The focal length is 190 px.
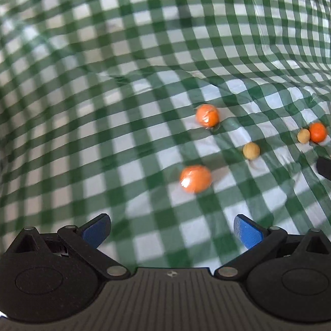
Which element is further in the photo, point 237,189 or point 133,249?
point 237,189

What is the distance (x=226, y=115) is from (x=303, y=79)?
0.278 metres

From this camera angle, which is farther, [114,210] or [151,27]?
[151,27]

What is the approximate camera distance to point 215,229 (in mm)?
221

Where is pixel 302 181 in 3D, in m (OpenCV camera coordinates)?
(0.212, 0.023, 0.237)

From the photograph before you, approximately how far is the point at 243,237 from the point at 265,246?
1.80 inches

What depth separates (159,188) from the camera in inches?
10.16

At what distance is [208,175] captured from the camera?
0.239 meters

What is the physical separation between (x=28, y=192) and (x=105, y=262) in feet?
0.999

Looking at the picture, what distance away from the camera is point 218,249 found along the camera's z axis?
0.205 meters

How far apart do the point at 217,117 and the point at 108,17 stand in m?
0.310

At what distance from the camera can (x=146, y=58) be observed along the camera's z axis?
0.350 metres

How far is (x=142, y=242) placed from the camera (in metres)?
0.221

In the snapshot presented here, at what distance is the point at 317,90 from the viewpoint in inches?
12.35

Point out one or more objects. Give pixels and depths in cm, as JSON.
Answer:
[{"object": "tan fruit", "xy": [251, 150], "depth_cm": 25.9}, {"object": "green checked cloth", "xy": [77, 102], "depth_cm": 35.1}, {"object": "bare orange", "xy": [318, 132], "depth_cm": 25.7}, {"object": "wrapped orange", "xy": [195, 179], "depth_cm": 23.6}]

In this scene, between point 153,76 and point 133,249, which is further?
point 153,76

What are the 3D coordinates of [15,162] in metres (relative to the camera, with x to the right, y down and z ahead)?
(-0.326, -0.008, 0.314)

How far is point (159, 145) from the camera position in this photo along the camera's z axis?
0.970 feet
